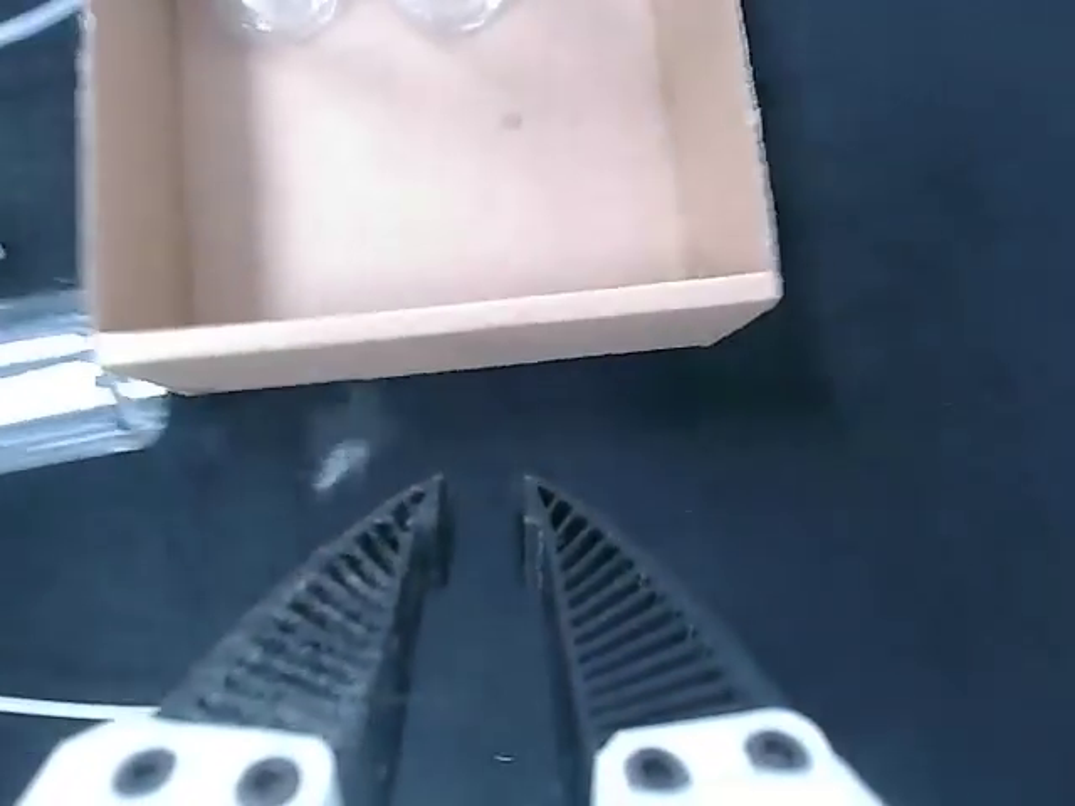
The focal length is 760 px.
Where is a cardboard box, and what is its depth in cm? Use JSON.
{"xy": [372, 200], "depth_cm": 22.2}
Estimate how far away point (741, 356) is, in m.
0.223
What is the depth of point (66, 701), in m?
0.202
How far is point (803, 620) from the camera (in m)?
0.215
